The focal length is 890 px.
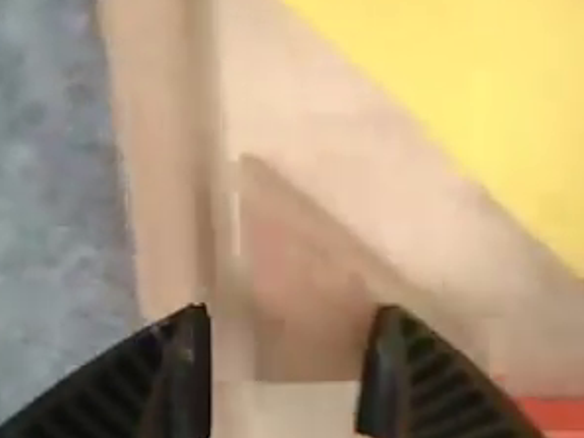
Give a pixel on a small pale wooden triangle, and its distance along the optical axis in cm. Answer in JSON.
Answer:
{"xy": [293, 279], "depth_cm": 13.2}

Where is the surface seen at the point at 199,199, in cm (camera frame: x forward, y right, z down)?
(12.2, -1.3, -0.3)

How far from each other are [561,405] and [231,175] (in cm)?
6.5

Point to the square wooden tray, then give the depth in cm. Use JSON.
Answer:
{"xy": [140, 75], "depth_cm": 11.1}

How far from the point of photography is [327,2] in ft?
0.355

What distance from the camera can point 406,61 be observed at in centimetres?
11.2

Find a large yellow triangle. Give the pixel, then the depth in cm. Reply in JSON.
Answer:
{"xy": [551, 55], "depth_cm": 11.2}

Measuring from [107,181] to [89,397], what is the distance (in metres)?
0.035

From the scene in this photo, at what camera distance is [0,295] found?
0.137m

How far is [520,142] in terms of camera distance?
4.62 inches

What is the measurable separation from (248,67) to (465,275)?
45 mm

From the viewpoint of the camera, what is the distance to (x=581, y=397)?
0.477ft

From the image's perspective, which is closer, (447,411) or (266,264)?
(447,411)

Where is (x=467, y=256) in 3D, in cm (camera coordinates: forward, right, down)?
(13.1, 2.5, 0.5)

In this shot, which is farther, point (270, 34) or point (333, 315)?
point (333, 315)

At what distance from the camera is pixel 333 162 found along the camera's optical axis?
123 mm

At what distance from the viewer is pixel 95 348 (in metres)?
0.143

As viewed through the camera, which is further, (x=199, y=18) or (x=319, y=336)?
(x=319, y=336)

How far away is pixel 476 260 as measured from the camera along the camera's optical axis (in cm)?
13.2

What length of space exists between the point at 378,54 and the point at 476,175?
0.072ft
